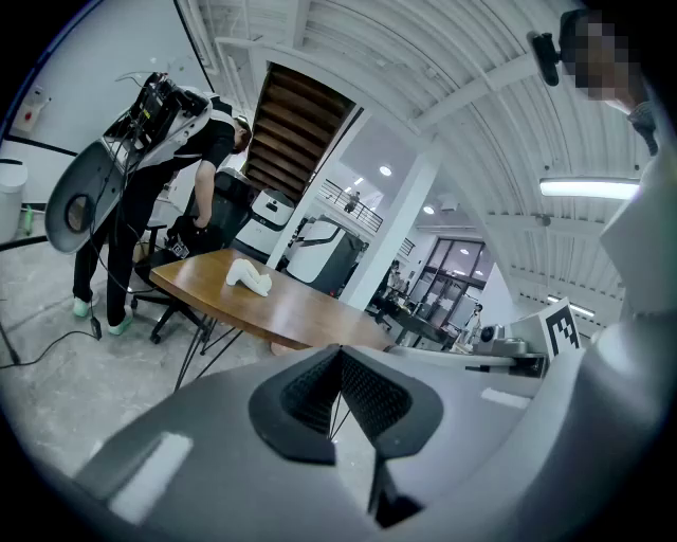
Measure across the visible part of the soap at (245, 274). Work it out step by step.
Actual span ≈ 14.7 cm
Edges: (229, 269), (271, 283)
Span in pixels = √((271 - 229)² + (283 - 269)²) = 44 px
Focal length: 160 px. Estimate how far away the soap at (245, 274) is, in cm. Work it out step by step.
Depth = focal length × actual span / span in pixels = 160 × 14.7 / 44 = 53.5 cm
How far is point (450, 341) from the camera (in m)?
1.896
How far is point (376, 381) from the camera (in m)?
0.068
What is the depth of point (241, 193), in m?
1.080
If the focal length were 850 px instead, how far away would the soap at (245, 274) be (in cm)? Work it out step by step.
Depth = focal length × actual span / span in pixels = 850 × 14.7 / 44 = 284.0 cm
